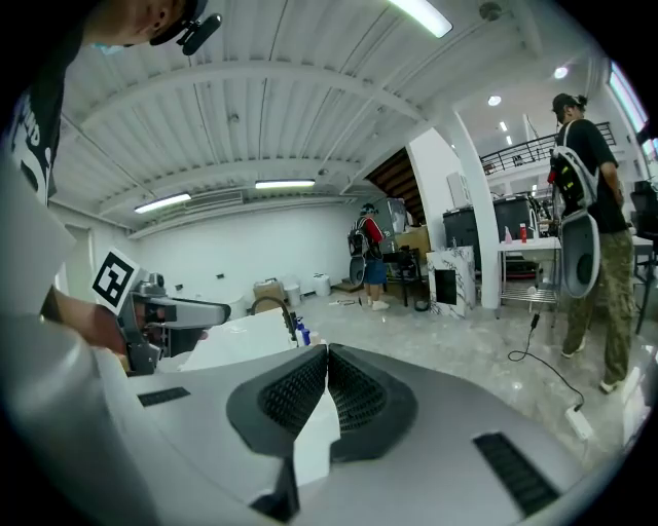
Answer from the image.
3D dist point (231, 187) to point (446, 207) - 14.6 ft
range to point (307, 240) - 14.2 ft
estimated 3D distance, point (307, 240) to point (303, 231) - 0.9 ft
real distance point (255, 263) to point (279, 210) - 5.2 ft
camera-to-point (446, 207) distance - 8.4 ft
extra camera distance point (279, 210) compared to point (275, 287) - 2.4 ft
farther from viewpoint point (231, 187) vs point (255, 263) - Point (255, 263)
point (303, 231) distance from lens - 14.0 ft
